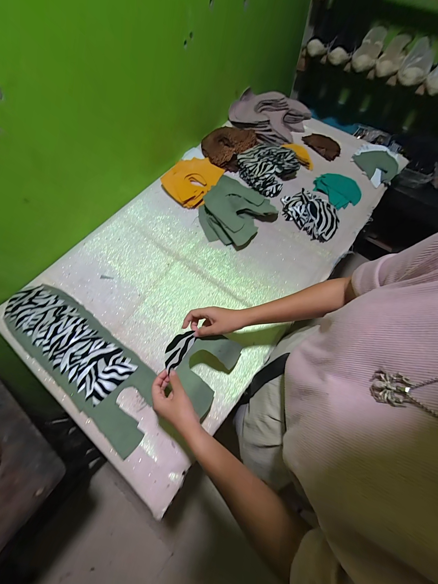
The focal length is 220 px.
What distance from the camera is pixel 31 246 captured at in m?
0.554

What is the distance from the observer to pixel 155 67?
2.558 ft

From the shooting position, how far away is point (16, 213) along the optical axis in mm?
492

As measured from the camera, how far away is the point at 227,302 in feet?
1.873

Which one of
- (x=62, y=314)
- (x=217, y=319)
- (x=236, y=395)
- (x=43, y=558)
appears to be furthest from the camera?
(x=43, y=558)

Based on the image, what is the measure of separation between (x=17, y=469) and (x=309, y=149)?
1149 mm

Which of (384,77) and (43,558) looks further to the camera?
(43,558)

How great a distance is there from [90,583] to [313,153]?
1816mm

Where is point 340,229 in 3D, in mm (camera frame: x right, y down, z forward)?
(349, -179, 640)

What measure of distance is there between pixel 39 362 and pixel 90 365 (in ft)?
0.385

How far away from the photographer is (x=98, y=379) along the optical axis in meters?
0.492

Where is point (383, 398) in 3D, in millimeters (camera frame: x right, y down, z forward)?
(144, 93, 194)

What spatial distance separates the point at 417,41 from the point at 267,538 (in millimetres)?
1276

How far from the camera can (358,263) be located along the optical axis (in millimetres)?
1260

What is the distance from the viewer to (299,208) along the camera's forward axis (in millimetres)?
649

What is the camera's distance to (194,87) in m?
0.796

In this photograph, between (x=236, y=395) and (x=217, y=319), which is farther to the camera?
(x=236, y=395)

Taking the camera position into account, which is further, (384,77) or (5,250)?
(384,77)

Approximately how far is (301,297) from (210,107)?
867mm

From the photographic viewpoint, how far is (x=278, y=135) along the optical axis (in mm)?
762

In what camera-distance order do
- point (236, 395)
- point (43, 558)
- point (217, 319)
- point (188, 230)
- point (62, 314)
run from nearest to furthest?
point (217, 319)
point (236, 395)
point (62, 314)
point (188, 230)
point (43, 558)

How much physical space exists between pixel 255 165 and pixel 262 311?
50.0 centimetres

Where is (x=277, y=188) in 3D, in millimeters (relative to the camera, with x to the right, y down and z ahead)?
(184, -323, 693)
